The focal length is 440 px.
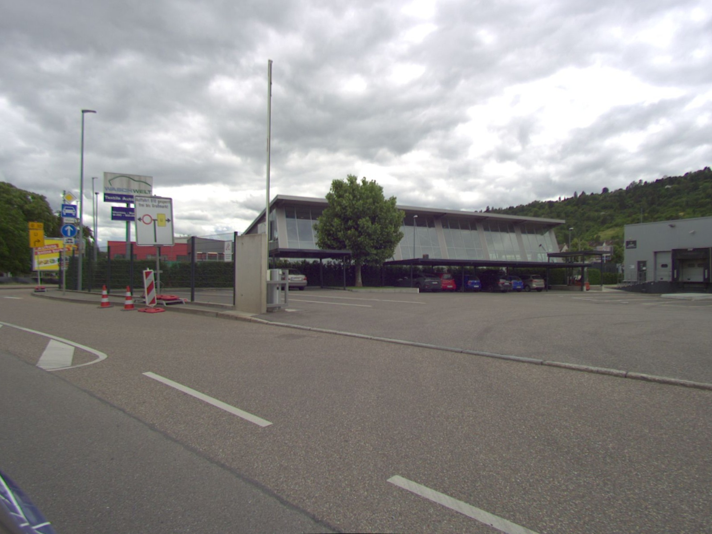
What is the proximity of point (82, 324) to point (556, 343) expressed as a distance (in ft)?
37.0

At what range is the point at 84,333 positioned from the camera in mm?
10216

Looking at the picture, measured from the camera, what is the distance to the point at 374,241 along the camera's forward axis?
1337 inches

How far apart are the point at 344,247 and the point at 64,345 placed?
25648mm

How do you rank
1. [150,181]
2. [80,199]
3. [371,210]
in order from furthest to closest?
[150,181], [371,210], [80,199]

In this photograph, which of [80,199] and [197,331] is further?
[80,199]

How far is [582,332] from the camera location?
8.77 m

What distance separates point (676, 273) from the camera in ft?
143

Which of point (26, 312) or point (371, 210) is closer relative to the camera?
point (26, 312)

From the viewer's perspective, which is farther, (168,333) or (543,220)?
(543,220)

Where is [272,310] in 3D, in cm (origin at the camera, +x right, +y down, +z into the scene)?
(-232, 116, 1232)

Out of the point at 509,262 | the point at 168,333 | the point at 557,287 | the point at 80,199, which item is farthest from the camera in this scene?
the point at 557,287

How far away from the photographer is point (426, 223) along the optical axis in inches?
2359

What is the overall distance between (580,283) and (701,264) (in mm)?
10848

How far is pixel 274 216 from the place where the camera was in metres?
50.5

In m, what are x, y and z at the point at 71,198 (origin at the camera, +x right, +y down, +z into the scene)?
(-12.96, -3.05, 20.24)

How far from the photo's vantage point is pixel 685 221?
4345cm

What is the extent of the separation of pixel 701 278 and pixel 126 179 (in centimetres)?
5502

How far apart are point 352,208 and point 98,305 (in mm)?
20252

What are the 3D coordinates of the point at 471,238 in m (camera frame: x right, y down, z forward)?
(16.42, -3.95, 62.63)

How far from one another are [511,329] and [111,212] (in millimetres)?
40638

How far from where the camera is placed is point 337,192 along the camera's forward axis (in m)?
34.5

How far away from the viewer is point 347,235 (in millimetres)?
32988
